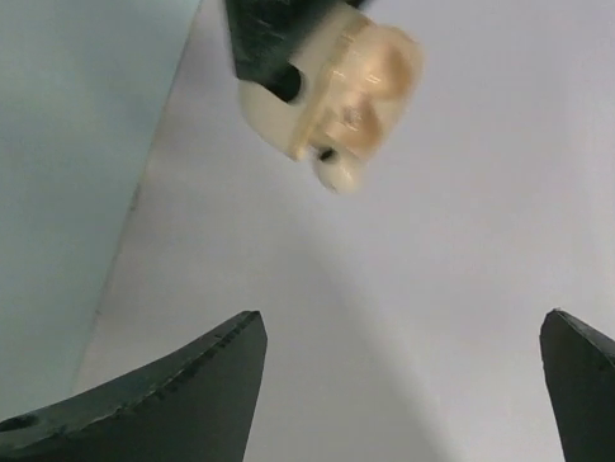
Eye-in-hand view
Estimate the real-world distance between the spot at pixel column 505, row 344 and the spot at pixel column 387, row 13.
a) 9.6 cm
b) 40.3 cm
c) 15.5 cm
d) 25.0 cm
b) 40.3 cm
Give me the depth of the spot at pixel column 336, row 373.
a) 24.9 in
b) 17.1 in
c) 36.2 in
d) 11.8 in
a) 24.9 in
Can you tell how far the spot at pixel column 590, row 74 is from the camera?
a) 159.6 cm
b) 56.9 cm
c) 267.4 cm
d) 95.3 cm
b) 56.9 cm
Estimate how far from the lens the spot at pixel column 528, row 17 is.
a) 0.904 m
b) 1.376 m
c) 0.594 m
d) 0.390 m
c) 0.594 m
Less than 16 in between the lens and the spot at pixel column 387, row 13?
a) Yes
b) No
b) No
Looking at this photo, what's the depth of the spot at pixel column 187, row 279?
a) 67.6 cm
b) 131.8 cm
a) 67.6 cm
